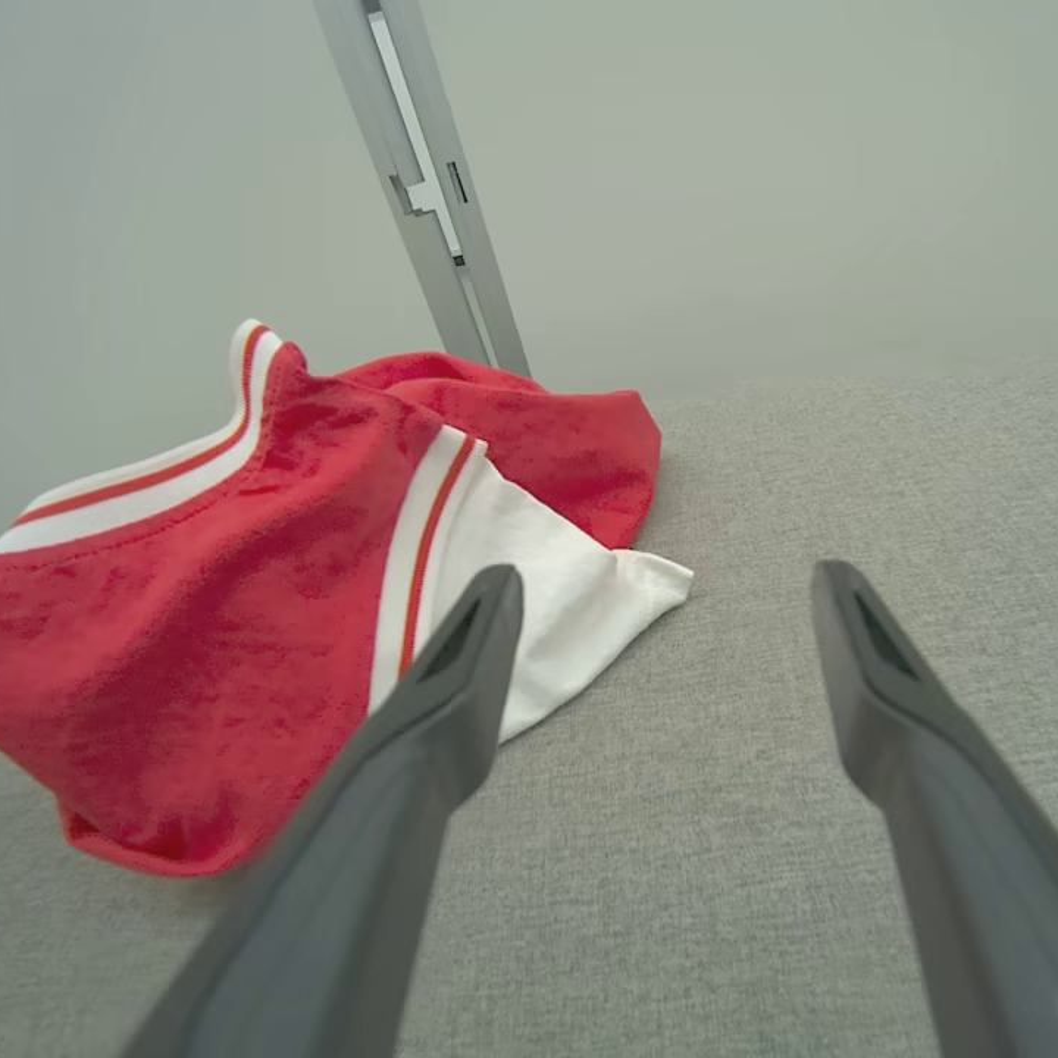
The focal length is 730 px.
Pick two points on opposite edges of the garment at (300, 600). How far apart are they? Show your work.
True size: about 18.5 cm
Edge pixels: (59, 802), (549, 393)
Apparent size = sqrt((549 - 59)^2 + (802 - 393)^2) = 638 px
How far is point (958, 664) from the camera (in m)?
0.223
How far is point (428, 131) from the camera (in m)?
0.637
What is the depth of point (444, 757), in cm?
8.0
